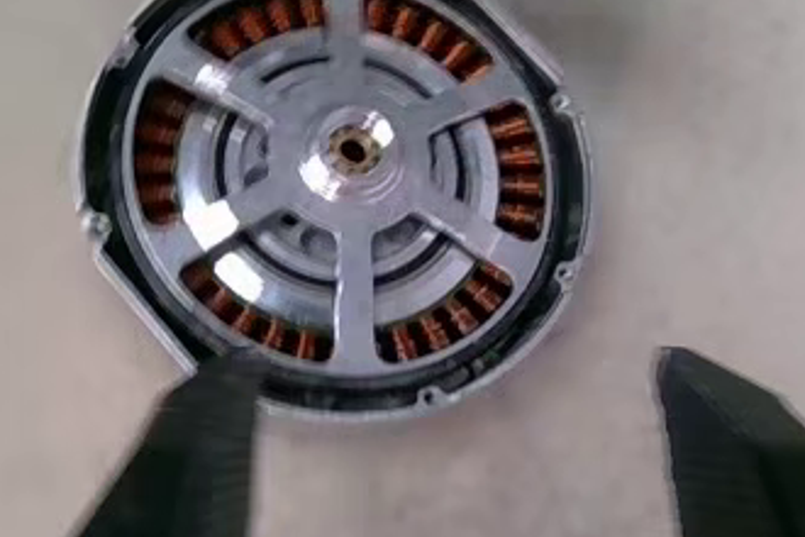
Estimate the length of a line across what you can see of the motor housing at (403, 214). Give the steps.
Physical span ≈ 9.2 cm
Endpoints: (107, 62), (565, 297)
Span in the image = √((565 - 107)² + (297 - 62)²) = 515 px
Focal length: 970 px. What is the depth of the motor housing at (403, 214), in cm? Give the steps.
Distance from the camera = focal length · physical span / span in the image = 970 · 9.2 / 515 = 17.3 cm
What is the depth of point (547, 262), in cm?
17.4
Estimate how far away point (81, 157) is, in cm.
17.0
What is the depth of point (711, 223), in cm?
18.8
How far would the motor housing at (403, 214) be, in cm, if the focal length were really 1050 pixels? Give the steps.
Distance from the camera = focal length · physical span / span in the image = 1050 · 9.2 / 515 = 18.8 cm
